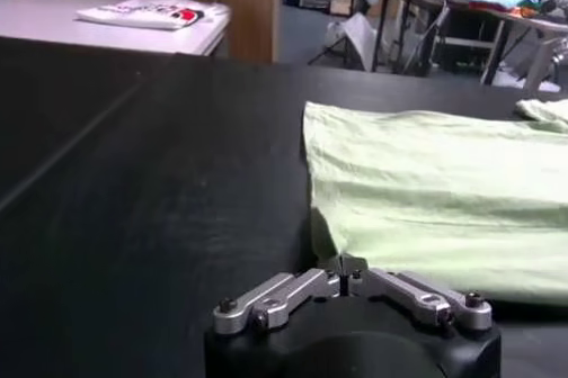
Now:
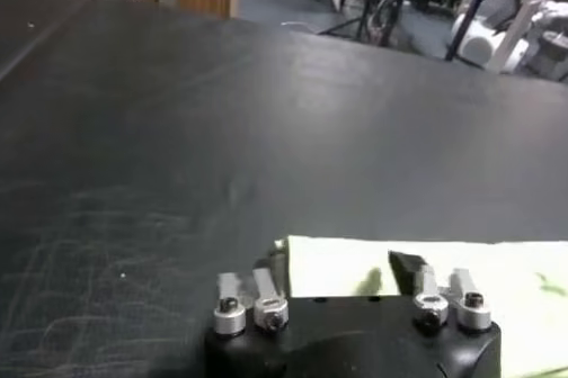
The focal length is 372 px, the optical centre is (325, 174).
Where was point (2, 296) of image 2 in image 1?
[138, 193]
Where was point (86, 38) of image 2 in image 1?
[172, 79]
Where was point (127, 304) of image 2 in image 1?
[209, 199]
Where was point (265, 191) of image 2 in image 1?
[297, 152]
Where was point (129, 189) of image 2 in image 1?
[206, 150]
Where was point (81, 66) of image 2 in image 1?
[171, 93]
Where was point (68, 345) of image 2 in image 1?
[176, 214]
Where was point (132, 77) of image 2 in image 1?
[204, 97]
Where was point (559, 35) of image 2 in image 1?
out of view
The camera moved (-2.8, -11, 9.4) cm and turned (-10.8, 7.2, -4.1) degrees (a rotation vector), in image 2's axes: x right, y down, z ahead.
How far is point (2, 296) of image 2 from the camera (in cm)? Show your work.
Same point in image 1: (138, 193)
Lens distortion: small
Without the rotation = (138, 193) rotated by (10.8, -7.2, 4.1) degrees = (74, 105)
Parallax in y = 105 - 296 = -191 px
Pixels from centre = 105 - 174 = -69 px
Depth = (focal length × move down - pixels from centre × move ahead) / parallax = (372 × (-11) - (-69) × 9.4) / (-191) = (-4092 - (-648.6)) / (-191) = -3443.4 / (-191) = 18.0 cm
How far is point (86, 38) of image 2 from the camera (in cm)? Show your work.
Same point in image 1: (172, 79)
Lens distortion: small
Without the rotation = (172, 79) rotated by (10.8, -7.2, 4.1) degrees = (111, -24)
Parallax in y = -24 - 38 = -62 px
Pixels from centre = -24 - 174 = -198 px
Depth = (focal length × move down - pixels from centre × move ahead) / parallax = (372 × (-11) - (-198) × 9.4) / (-62) = (-4092 - (-1861.2)) / (-62) = -2230.8 / (-62) = 36.0 cm
